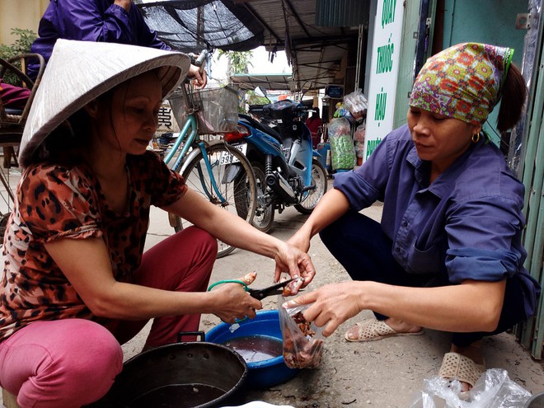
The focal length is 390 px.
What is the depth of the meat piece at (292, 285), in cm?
158.1
